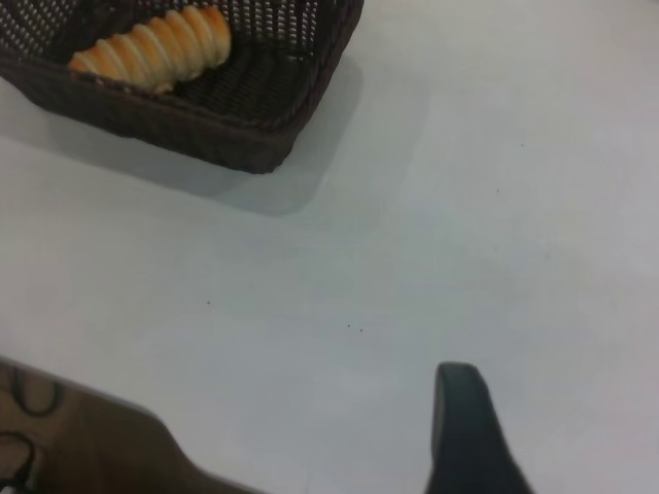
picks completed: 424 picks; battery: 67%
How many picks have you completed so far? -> 424 picks.
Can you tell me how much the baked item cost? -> I can't tell its price from the photo.
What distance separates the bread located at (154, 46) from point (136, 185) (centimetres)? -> 11.4
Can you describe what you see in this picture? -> A dark woven basket holding a golden-brown, ridged pastry sits on a pale, speckled surface, with a dark gripper finger at the lower right and something brown at the lower left.
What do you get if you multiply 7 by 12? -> Multiplying 7 by 12 gives 84.
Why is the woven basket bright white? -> The woven basket isn't white; it's dark brown.
